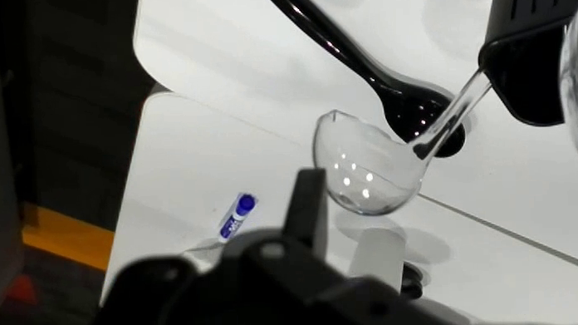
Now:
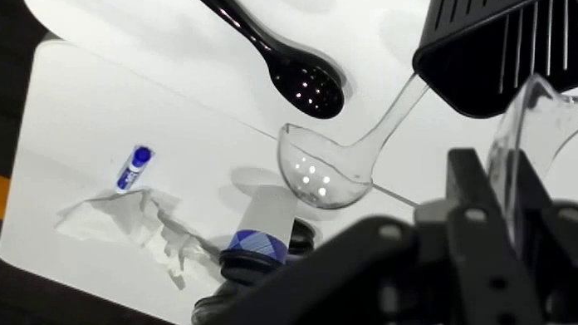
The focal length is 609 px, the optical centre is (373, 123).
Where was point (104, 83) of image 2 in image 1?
[210, 132]
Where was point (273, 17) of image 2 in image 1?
[393, 55]
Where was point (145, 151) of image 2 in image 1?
[249, 199]
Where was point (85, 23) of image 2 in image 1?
[195, 73]
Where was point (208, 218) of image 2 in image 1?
hidden
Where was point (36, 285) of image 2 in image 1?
out of view
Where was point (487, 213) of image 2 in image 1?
on the gripper
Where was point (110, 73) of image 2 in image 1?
[217, 122]
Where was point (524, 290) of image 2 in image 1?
on the gripper
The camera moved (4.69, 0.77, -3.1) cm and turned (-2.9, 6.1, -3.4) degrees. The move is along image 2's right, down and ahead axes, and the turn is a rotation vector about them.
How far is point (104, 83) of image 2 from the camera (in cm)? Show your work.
Same point in image 1: (210, 132)
Lens distortion: small
Without the rotation = (210, 132) rotated by (2.9, -6.1, 3.4) degrees = (139, 89)
Shift in x = 139 - 104 = 35 px
Pixels from centre = 139 - 373 = -234 px
Depth = (focal length × move right - pixels from centre × move ahead) / shift = (609 × 4.69 - (-234) × (-3.1)) / 35 = (2856.21 - 725.4) / 35 = 2130.81 / 35 = 60.9 cm
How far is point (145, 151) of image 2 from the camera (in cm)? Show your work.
Same point in image 1: (249, 199)
Lens distortion: small
Without the rotation = (249, 199) rotated by (2.9, -6.1, 3.4) degrees = (177, 160)
Shift in x = 177 - 145 = 32 px
Pixels from centre = 177 - 373 = -196 px
Depth = (focal length × move right - pixels from centre × move ahead) / shift = (609 × 4.69 - (-196) × (-3.1)) / 32 = (2856.21 - 607.6) / 32 = 2248.61 / 32 = 70.3 cm
